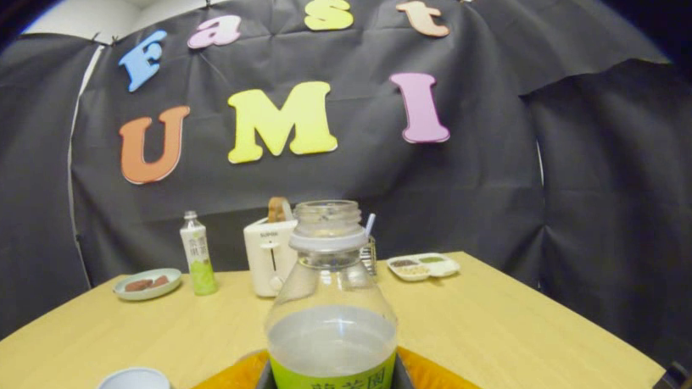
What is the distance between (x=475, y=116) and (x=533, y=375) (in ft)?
2.839

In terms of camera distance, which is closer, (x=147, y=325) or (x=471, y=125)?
(x=147, y=325)

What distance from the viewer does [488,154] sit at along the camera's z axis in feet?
2.675

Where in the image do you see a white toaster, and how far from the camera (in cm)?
[270,256], 50.0 cm

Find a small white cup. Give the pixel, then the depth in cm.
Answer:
(131,388), 10.2 cm

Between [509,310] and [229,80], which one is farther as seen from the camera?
[229,80]

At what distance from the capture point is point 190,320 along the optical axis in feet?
1.271

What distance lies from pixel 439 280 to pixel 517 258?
0.464m

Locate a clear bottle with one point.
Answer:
(332,356)

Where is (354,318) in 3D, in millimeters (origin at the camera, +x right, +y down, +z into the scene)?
(4, 55, 96)

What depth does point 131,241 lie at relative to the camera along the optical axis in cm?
75.0

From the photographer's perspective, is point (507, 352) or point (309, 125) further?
point (309, 125)

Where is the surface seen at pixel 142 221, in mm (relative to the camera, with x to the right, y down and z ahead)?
(-715, 70, 765)

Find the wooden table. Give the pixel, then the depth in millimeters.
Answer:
(532,339), 264 millimeters

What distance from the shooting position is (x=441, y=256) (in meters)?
0.677

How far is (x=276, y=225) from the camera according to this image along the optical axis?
506 millimetres

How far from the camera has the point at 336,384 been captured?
0.268 feet

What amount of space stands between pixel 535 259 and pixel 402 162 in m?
0.617

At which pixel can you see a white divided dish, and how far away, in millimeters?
(423, 266), 610 millimeters

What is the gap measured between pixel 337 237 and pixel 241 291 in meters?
0.569

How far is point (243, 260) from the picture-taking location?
788 millimetres

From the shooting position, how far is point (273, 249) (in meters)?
0.499
